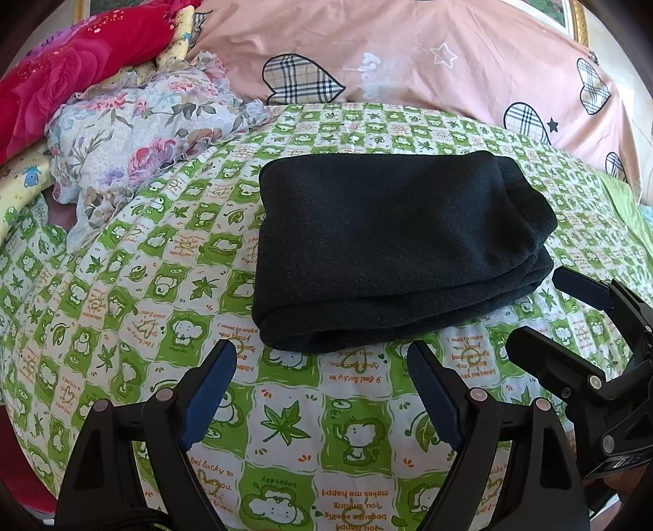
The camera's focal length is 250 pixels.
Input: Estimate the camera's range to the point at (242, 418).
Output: ~12.0 centimeters
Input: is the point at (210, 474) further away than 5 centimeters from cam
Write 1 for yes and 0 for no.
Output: 1
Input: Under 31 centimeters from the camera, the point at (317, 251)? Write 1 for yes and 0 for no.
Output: 1
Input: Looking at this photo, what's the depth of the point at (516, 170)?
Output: ~16.1 centimeters
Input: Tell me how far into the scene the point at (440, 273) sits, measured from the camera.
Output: ~12.9 centimeters
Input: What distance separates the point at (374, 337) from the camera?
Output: ~14.5 centimeters
